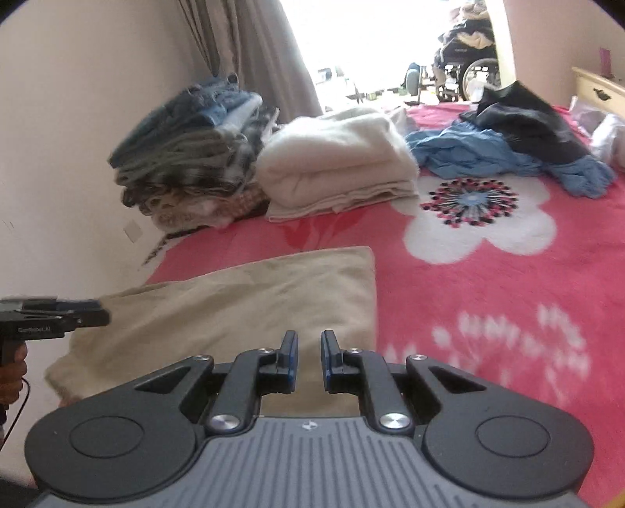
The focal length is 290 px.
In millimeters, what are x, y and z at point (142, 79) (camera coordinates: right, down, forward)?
(-877, -983, 1089)

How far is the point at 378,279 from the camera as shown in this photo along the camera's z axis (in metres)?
0.287

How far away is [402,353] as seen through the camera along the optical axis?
0.218 m

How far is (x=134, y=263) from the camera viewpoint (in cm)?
115.9

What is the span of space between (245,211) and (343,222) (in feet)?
0.560

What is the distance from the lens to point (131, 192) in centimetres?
42.7

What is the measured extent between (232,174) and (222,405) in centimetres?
40.7

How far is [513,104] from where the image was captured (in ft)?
1.351

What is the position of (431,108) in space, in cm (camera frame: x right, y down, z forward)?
(30.6, -40.9, 61.9)

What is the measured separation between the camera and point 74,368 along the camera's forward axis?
11.53 inches

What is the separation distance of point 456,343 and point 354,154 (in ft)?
0.832

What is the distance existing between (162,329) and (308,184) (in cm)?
26.5

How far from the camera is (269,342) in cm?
23.1

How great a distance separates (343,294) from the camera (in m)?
0.237

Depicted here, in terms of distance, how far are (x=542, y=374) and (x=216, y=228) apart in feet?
1.574

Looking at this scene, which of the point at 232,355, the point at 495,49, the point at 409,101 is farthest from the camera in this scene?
the point at 409,101

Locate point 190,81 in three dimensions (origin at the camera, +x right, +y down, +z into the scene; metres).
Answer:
(-0.728, -1.122, 1.380)

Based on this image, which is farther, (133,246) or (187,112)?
(133,246)

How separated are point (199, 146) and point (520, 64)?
1661 millimetres

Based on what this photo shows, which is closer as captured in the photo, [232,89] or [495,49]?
[232,89]

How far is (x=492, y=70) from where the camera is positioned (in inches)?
49.31

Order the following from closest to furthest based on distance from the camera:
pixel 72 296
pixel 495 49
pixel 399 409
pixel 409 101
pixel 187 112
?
pixel 399 409, pixel 187 112, pixel 72 296, pixel 495 49, pixel 409 101
